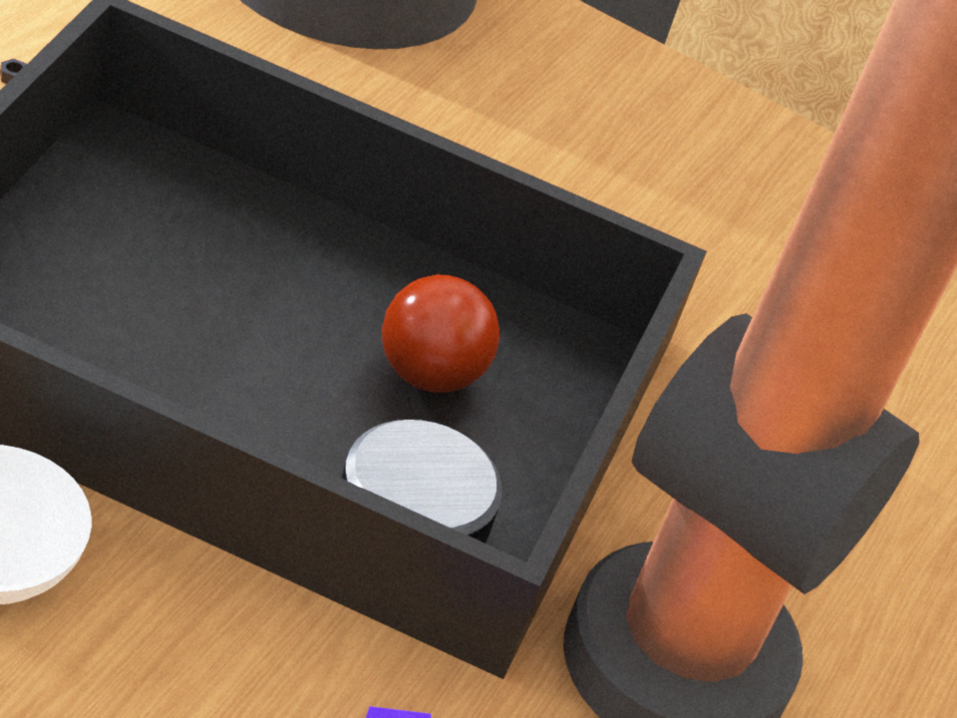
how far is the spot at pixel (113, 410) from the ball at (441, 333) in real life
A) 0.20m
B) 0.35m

A

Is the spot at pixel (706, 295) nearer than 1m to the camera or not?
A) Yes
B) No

B

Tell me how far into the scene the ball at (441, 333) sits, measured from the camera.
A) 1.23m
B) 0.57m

A

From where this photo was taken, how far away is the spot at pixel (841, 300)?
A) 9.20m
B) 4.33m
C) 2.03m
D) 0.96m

D

